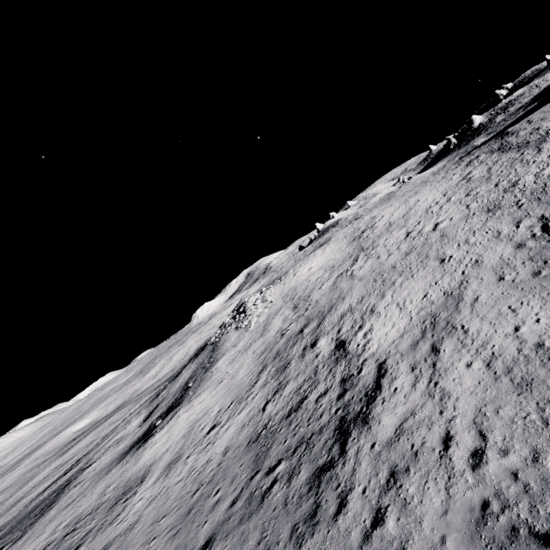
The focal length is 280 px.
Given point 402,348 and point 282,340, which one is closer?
point 402,348

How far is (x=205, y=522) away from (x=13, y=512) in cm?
8997

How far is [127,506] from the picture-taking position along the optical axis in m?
18.6

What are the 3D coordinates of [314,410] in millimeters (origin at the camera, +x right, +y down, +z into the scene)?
(2185, 7402, 15039)

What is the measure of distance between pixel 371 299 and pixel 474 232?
8.83 m

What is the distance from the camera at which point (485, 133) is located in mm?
53688

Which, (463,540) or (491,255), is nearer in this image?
(463,540)

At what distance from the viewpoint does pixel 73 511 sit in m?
22.9

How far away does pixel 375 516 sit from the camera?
8.29 meters

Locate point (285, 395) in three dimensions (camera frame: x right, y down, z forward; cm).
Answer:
(72, 808, 1841)

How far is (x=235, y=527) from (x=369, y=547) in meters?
6.29

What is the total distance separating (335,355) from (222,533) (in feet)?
36.2

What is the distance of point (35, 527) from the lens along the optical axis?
2534cm

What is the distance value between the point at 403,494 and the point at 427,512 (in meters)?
0.88

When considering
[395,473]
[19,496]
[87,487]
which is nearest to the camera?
[395,473]

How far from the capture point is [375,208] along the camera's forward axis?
57375mm

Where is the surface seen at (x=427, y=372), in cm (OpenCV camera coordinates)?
(679, 434, 1225)

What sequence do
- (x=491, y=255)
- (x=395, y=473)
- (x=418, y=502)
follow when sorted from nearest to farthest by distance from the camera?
1. (x=418, y=502)
2. (x=395, y=473)
3. (x=491, y=255)

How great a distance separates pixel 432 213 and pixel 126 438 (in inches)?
1758

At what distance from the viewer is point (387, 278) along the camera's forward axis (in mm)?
23344

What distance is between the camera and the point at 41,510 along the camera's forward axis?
29.0 meters

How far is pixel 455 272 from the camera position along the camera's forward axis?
17.7 m

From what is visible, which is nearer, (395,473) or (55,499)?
(395,473)
